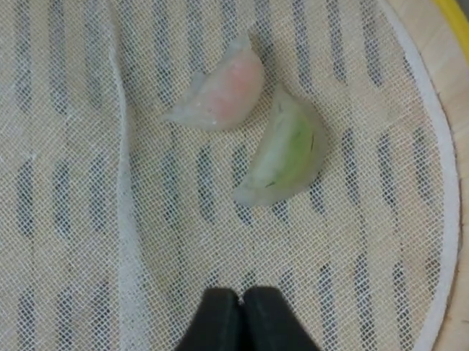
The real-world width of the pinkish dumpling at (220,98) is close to 2.5 centimeters.
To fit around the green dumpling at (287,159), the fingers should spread 2.5 centimeters.
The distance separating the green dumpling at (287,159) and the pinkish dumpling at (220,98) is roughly 3.6 centimeters.
